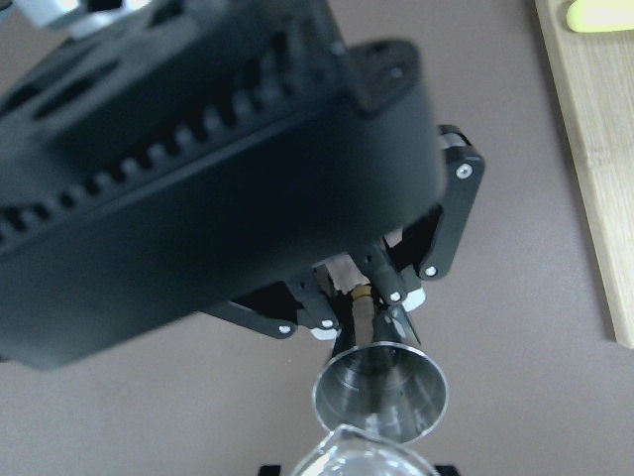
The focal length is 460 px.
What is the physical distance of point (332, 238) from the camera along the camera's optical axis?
68mm

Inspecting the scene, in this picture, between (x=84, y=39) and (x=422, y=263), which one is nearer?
(x=84, y=39)

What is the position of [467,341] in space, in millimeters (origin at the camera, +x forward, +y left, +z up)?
(359, -117, -82)

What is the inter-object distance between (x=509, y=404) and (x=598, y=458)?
8.4 cm

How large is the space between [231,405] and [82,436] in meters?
0.128

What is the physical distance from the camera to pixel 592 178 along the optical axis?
330 mm

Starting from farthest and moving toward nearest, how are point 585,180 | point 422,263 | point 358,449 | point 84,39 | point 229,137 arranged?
point 585,180 → point 422,263 → point 358,449 → point 84,39 → point 229,137

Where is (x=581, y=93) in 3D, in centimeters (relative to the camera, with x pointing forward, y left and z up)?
(32.6, -18.7, 10.2)

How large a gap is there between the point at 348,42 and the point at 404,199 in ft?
1.036

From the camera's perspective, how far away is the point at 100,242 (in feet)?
0.208

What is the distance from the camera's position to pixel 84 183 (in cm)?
6.0

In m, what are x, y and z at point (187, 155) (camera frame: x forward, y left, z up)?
(0.058, 0.017, 0.010)

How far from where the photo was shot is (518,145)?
0.347m

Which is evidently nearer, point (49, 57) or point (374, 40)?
point (49, 57)

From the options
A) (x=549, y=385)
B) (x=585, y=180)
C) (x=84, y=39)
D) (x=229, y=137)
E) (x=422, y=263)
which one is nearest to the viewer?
(x=229, y=137)

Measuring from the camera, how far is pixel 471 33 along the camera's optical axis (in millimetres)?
343

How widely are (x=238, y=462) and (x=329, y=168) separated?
0.375m

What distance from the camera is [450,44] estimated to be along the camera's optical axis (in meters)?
0.344

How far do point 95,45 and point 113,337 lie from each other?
51 millimetres

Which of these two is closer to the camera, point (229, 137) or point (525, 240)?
point (229, 137)

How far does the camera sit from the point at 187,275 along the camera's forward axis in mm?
69

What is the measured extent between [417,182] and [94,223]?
0.044 meters

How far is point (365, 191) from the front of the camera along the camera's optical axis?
0.063 metres
